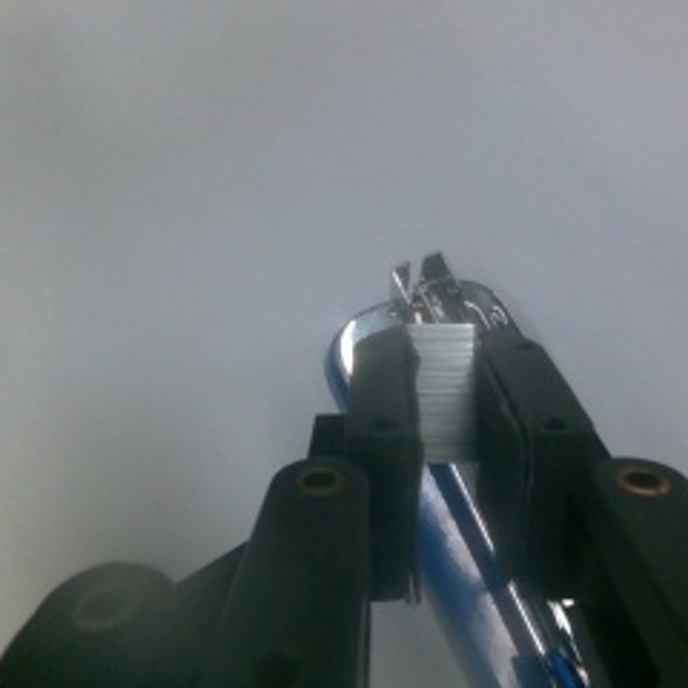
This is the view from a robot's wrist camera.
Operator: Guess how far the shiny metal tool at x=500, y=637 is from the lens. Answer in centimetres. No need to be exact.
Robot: 15
